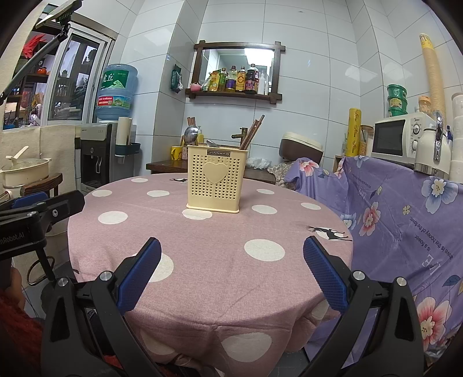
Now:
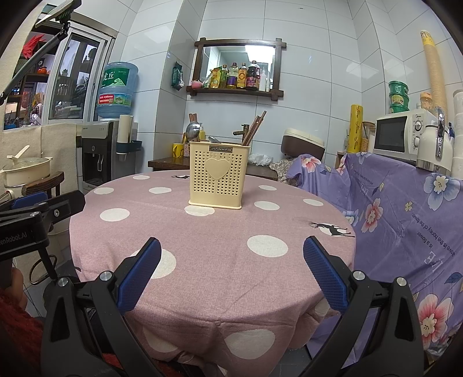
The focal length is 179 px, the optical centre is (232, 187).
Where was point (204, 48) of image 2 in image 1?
[203, 51]
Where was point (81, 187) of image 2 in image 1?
[80, 188]
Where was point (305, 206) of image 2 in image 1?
[303, 210]
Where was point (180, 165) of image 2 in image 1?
[178, 168]
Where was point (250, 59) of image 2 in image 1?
[249, 63]
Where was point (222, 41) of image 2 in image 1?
[221, 44]
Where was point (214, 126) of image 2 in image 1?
[213, 129]
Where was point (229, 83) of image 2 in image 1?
[228, 86]
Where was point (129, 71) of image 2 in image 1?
[128, 73]
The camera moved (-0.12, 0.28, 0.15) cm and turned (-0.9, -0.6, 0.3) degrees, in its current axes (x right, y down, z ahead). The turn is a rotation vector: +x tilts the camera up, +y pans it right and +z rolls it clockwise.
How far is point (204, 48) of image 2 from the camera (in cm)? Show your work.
Match in image 1: (203, 51)
Lens distortion: too large to triangulate
Depth ≈ 120.2 cm
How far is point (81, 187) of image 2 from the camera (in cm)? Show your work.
Match in image 1: (80, 188)
Lens distortion: too large to triangulate
Depth ≈ 93.5 cm
